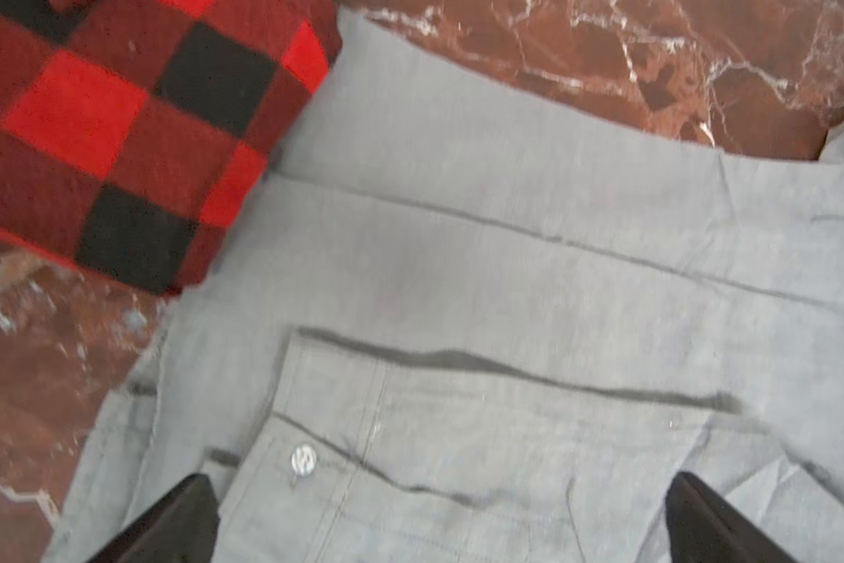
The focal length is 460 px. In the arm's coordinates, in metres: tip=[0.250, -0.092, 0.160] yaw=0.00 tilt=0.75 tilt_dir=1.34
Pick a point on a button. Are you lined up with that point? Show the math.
Button: pixel (304, 454)
Going straight down, the gripper lands at: (374, 425)
Offset right in the picture ≈ -0.033 m
Offset up in the picture ≈ -0.012 m
Picture right, in the arm's axes = (cos(yaw), sin(yaw)) = (cos(0.00), sin(0.00)) = (1.000, 0.000)
Picture up, in the arm's axes = (-sin(yaw), cos(yaw)) = (0.000, 1.000)
Move = offset right * picture right + offset up * picture up = -0.033 * (1.000, 0.000) + (-0.012) * (0.000, 1.000) = (-0.033, -0.012) m
New position = tip + move = (0.250, -0.092) + (-0.033, -0.012) = (0.217, -0.104) m
Length of the move = sqrt((-0.033)^2 + (-0.012)^2) = 0.035 m
Lined up (within 0.02 m)? 0.035 >= 0.02, so no
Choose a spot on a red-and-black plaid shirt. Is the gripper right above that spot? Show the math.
Red-and-black plaid shirt: pixel (65, 32)
Going straight down, the gripper lands at: (374, 425)
Offset right in the picture ≈ -0.135 m
Offset up in the picture ≈ 0.150 m
Picture right, in the arm's axes = (cos(yaw), sin(yaw)) = (cos(0.00), sin(0.00)) = (1.000, 0.000)
Picture up, in the arm's axes = (-sin(yaw), cos(yaw)) = (0.000, 1.000)
Move = offset right * picture right + offset up * picture up = -0.135 * (1.000, 0.000) + 0.150 * (0.000, 1.000) = (-0.135, 0.150) m
New position = tip + move = (0.250, -0.092) + (-0.135, 0.150) = (0.115, 0.058) m
Length of the move = sqrt((-0.135)^2 + 0.150^2) = 0.202 m
Lined up (within 0.02 m)? 0.202 >= 0.02, so no
